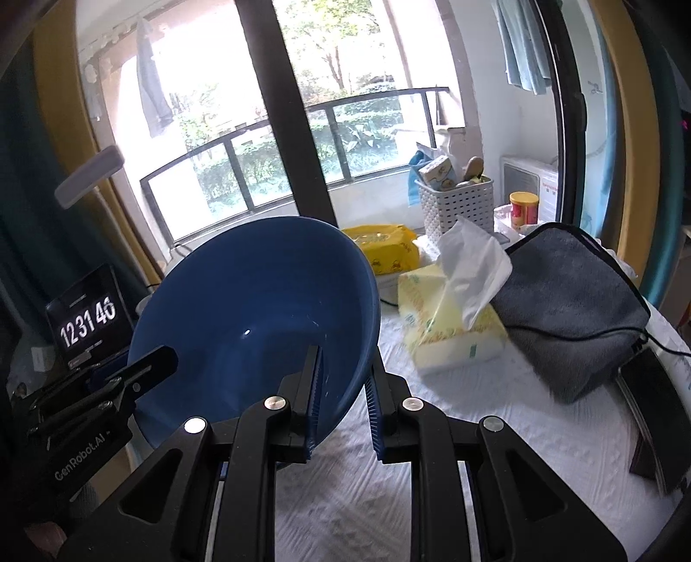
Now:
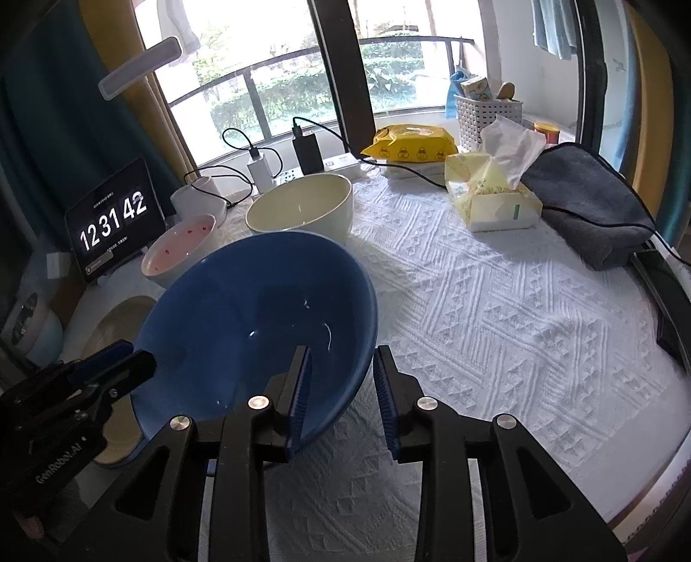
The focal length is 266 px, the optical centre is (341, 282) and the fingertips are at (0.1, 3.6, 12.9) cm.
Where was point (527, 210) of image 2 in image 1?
[487, 344]
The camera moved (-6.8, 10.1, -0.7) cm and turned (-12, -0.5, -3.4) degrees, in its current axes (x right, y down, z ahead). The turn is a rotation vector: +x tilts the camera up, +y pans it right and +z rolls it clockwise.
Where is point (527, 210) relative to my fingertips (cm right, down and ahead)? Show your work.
In image 1: (487, 344)
Lens distortion: too large to triangulate
Depth ≈ 23.2 cm
Right of the camera ≈ 20.3 cm
Down from the camera ≈ -7.9 cm
From the fingertips = (right, down, depth) - fingertips = (20.3, -7.9, 23.2) - (0.1, 3.6, 12.9) = (20.2, -11.5, 10.3) cm
Would the fingertips close on that exact spot? no
